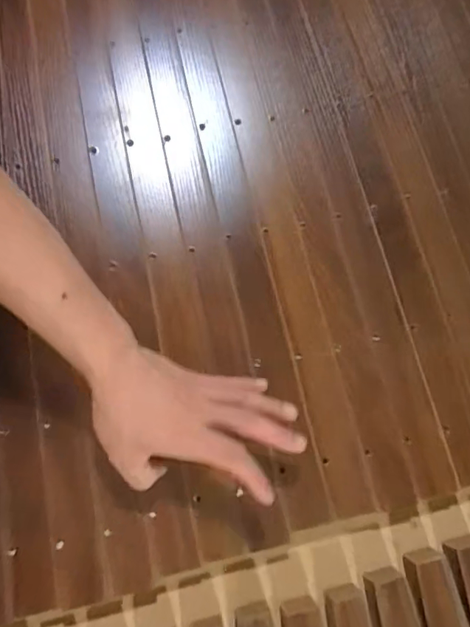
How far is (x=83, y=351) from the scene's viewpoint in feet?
1.177

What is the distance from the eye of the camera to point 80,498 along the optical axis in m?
0.422

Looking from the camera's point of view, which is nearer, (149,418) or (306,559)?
(149,418)

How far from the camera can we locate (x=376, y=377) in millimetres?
482

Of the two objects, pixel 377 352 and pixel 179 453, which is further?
pixel 377 352

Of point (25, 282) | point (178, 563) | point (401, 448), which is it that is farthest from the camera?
point (401, 448)

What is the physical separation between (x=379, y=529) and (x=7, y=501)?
0.331 meters

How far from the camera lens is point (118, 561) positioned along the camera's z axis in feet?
1.364

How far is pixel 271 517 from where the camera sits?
44.1 centimetres

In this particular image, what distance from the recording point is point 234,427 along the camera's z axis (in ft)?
1.305

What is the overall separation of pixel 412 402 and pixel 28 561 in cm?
36.0

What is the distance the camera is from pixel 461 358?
0.501 m

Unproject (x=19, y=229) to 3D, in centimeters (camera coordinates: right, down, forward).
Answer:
(-15.6, -6.1, 32.3)

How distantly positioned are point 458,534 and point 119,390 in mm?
336

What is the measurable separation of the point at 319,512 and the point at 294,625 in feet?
0.283

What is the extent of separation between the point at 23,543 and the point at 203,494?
15.5 cm

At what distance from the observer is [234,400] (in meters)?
0.411

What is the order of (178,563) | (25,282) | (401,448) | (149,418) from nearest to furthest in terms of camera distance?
(25,282)
(149,418)
(178,563)
(401,448)

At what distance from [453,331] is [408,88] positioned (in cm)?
27.4

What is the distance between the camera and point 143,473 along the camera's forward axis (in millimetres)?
395

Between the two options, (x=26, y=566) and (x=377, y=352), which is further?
(x=377, y=352)

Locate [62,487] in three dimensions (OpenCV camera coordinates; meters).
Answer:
(-0.153, 0.148, 0.421)

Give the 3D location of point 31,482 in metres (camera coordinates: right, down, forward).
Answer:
(-0.180, 0.144, 0.419)
